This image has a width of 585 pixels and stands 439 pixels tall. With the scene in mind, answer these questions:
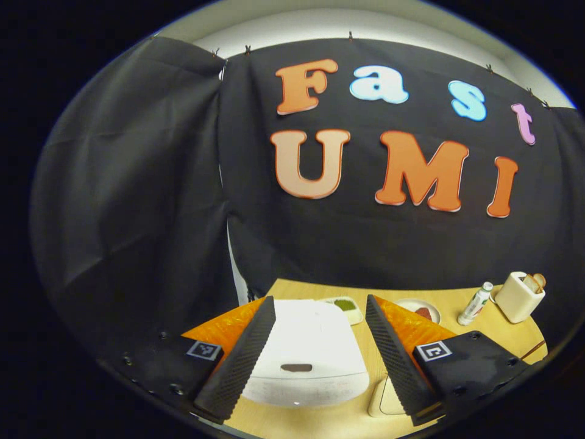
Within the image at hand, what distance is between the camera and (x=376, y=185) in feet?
2.192

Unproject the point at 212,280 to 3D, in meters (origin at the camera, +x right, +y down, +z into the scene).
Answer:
(-0.417, 0.344, 0.893)

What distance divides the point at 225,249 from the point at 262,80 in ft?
3.220

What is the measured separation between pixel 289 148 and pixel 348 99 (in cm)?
33.7

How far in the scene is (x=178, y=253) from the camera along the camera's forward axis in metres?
0.693

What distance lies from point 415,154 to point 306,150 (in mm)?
428

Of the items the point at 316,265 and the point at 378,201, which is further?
the point at 316,265

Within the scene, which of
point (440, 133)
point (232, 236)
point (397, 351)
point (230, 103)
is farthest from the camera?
point (232, 236)

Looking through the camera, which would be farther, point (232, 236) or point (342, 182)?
point (232, 236)

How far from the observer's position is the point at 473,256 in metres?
0.570

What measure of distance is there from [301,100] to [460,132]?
2.179 feet

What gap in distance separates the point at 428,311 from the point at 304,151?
842 millimetres

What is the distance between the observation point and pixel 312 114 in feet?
2.212

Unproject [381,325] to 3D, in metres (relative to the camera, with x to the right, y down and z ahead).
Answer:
(0.054, 0.078, 0.097)

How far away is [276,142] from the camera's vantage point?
0.772 meters

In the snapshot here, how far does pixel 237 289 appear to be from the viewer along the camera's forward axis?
112.9cm

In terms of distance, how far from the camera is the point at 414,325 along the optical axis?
84 mm

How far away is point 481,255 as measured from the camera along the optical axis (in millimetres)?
550

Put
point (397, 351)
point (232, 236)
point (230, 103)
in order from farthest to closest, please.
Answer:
1. point (232, 236)
2. point (230, 103)
3. point (397, 351)

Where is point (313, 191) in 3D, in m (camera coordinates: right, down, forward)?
(0.084, -0.131, 0.781)

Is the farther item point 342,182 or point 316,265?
point 316,265

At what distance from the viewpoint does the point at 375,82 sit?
21.07 inches

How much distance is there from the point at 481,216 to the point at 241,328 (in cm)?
90.9
